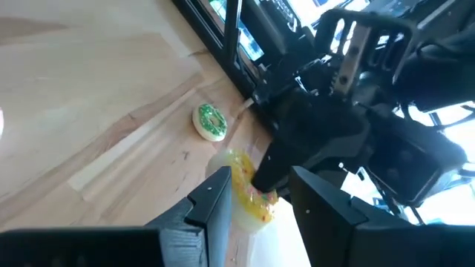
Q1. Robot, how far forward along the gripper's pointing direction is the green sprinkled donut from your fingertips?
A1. Close to 0.18 m.

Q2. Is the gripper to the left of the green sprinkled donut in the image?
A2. no

